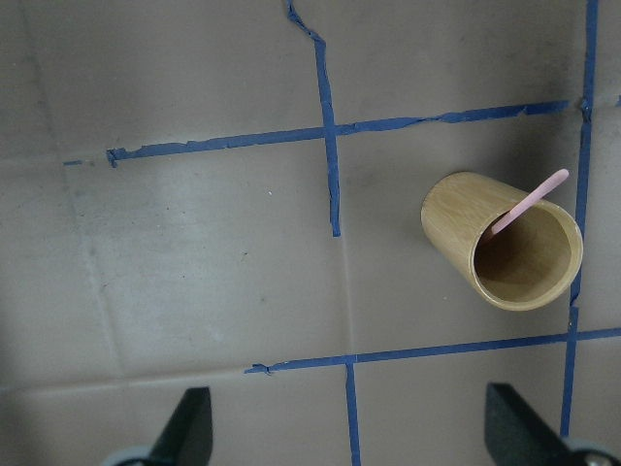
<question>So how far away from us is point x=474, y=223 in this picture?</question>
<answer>31.7 centimetres</answer>
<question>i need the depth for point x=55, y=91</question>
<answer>39.7 centimetres</answer>
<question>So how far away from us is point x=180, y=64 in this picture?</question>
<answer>39.2 centimetres</answer>
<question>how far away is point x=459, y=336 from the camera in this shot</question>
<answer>47.1 centimetres</answer>
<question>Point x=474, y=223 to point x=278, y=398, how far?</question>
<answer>29.8 centimetres</answer>
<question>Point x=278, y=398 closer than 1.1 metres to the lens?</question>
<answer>yep</answer>
